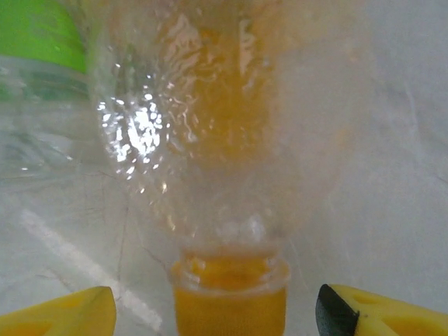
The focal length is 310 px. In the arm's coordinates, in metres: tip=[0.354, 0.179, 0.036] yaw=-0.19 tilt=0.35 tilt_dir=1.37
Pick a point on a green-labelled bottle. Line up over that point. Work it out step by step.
Green-labelled bottle: pixel (21, 47)
Spot straight below the gripper: (216, 302)
Error right in the picture ≈ -0.036 m
Error up in the picture ≈ 0.065 m
Picture right, in the arm's axes = (cos(yaw), sin(yaw)) = (cos(-0.19), sin(-0.19)) = (0.982, -0.189)
Picture up, in the arm's axes = (-sin(yaw), cos(yaw)) = (0.189, 0.982)
Move = error right × picture right + error up × picture up = -0.036 × (0.982, -0.189) + 0.065 × (0.189, 0.982) = (-0.023, 0.071) m
Goal = tip + move = (0.354, 0.179) + (-0.023, 0.071) = (0.331, 0.250) m
Length of the move = √((-0.023)² + 0.071²) = 0.075 m
Already lined up (within 0.02 m)? 0.075 ≥ 0.02, so no
